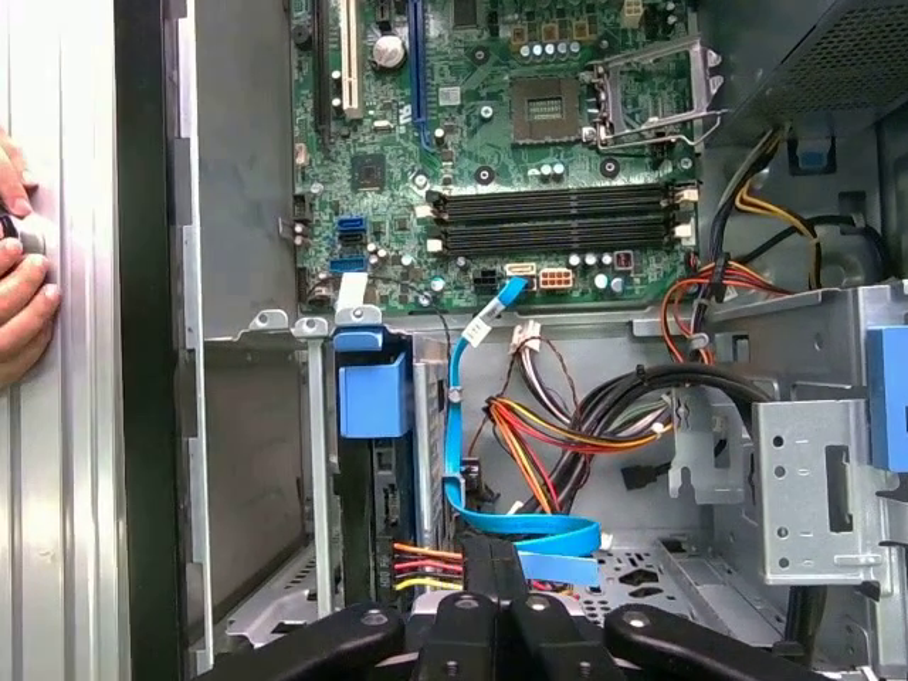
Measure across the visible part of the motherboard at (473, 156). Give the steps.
Physical span ≈ 24.2 cm
Opposite edges: (295, 156), (695, 156)
Apparent span = 695 − 295 = 400 px
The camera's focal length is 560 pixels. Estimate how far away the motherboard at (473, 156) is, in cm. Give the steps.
Depth = focal length × physical span / apparent span = 560 × 24.2 / 400 = 33.9 cm
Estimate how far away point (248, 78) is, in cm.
30.3
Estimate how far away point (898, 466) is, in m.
0.173
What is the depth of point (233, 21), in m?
0.288
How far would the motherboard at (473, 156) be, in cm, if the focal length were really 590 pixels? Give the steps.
Depth = focal length × physical span / apparent span = 590 × 24.2 / 400 = 35.7 cm
